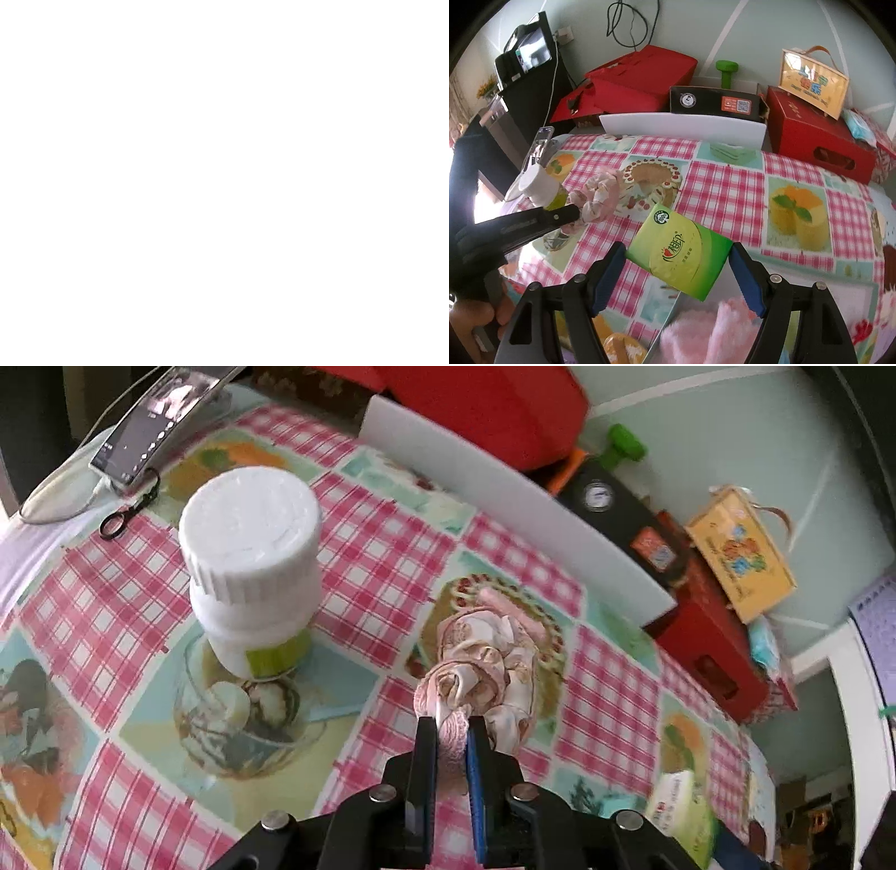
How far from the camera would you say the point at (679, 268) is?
around 10.1 centimeters

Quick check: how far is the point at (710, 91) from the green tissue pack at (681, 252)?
around 29.9 centimeters

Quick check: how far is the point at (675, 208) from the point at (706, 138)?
around 18.3 centimeters

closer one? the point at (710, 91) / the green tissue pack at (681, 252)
the green tissue pack at (681, 252)

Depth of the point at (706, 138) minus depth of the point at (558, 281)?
around 15.2 centimeters

